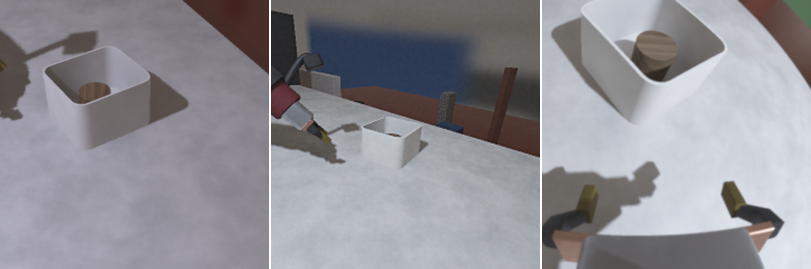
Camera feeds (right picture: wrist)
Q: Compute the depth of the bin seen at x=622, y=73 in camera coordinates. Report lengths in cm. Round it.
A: It's roughly 15 cm from the lens.
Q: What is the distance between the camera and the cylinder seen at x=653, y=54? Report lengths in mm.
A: 184 mm from the camera.
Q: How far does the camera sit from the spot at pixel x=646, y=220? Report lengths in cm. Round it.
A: 17 cm or so.
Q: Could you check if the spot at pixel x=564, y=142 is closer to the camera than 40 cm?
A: yes
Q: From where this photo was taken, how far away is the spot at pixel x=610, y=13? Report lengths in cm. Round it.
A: 18 cm from the camera.
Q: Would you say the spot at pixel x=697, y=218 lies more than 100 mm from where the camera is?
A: yes
